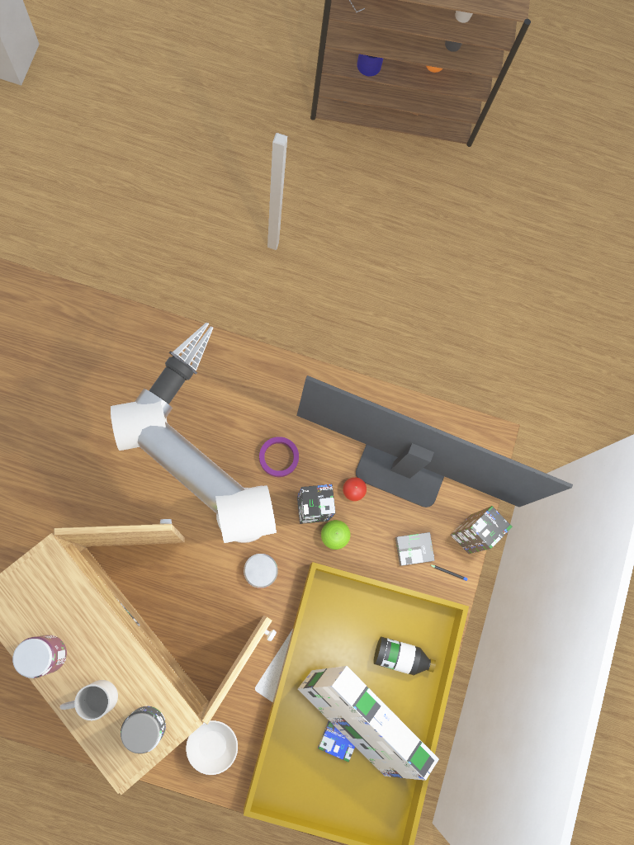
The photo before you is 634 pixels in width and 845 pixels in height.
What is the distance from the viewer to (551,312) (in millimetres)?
3236

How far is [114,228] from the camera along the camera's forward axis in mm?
3176

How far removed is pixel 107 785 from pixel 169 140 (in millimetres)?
2235

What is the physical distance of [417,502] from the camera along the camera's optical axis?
2.286 metres

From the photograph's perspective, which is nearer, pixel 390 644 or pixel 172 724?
pixel 172 724

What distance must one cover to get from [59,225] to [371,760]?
6.943 ft

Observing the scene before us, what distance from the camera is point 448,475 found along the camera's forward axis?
2215 millimetres

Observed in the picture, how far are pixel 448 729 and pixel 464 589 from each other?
87.6 cm

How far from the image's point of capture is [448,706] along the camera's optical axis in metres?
2.926

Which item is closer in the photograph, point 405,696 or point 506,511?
point 405,696

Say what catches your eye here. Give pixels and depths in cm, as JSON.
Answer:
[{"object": "bottle", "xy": [402, 657], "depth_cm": 214.4}, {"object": "box", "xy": [481, 531], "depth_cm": 207.4}]

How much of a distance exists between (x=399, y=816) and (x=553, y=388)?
163.0 centimetres

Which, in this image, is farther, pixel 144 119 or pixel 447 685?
pixel 144 119

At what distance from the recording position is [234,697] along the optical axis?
2165mm

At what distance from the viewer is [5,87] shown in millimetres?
3256

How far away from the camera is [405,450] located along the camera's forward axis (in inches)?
83.38

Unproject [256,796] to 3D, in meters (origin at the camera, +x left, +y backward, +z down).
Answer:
(0.145, -2.120, 0.896)

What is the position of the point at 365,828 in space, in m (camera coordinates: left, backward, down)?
(-0.116, -2.124, 0.972)
